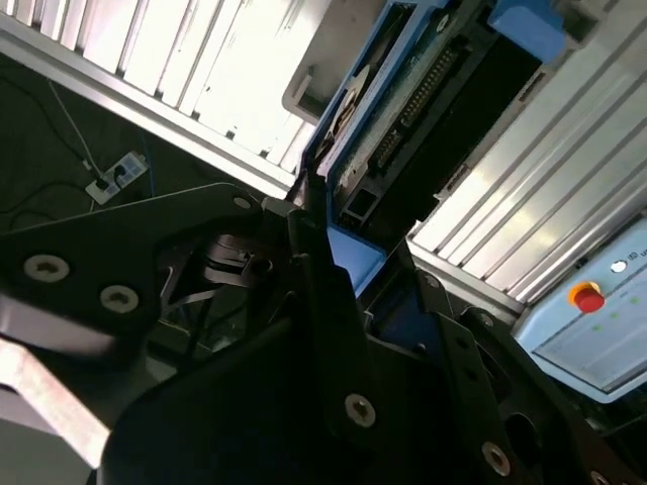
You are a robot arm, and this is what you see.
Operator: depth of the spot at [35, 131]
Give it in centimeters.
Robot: About 125.5 centimeters
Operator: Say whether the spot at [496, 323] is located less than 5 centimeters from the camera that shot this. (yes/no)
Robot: No
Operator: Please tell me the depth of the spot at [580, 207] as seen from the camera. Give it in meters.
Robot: About 0.461 meters
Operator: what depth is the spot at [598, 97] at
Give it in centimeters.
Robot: About 39.8 centimeters
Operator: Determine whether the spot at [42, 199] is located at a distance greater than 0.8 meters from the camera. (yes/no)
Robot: Yes
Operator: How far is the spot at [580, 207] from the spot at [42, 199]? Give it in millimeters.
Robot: About 1564 millimeters
